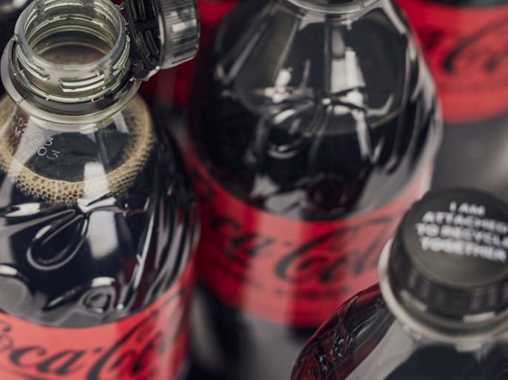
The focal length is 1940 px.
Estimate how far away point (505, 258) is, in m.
0.430
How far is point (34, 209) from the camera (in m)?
0.481
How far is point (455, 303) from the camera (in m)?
0.430
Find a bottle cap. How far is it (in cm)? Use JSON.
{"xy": [158, 6], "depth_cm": 45.4}
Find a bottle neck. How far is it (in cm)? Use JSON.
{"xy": [71, 58], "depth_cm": 47.9}
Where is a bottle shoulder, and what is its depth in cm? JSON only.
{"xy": [70, 220], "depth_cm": 47.9}
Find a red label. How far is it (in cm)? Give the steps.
Location: (288, 256)
Edges: (199, 256), (381, 252)
Size in pixels = √((381 - 199)² + (256 - 252)²) = 182 px
Real size ≈ 5.1 cm
Distance = focal length · real size / size in pixels = 1940 · 5.1 / 182 = 54.4 cm
